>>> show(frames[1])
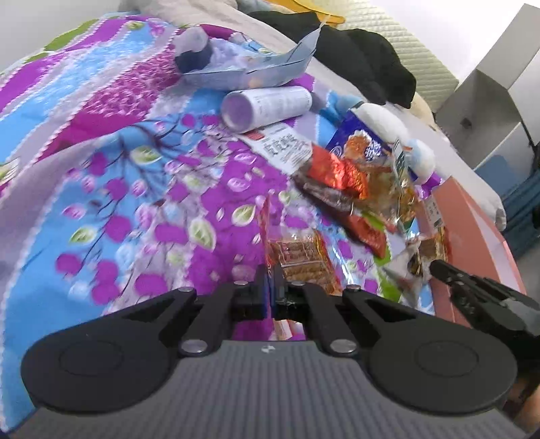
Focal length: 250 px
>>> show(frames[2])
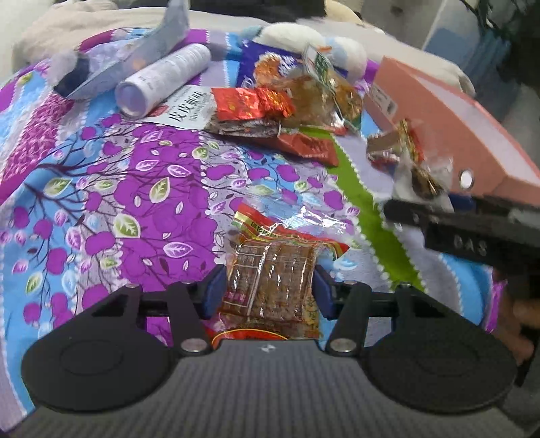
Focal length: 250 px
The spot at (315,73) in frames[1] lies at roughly 0.547 m from the camera.
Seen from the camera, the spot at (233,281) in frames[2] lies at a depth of 0.145 m.
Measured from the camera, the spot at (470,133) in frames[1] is 1.704 m away.
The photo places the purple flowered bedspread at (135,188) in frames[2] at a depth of 0.206 m.
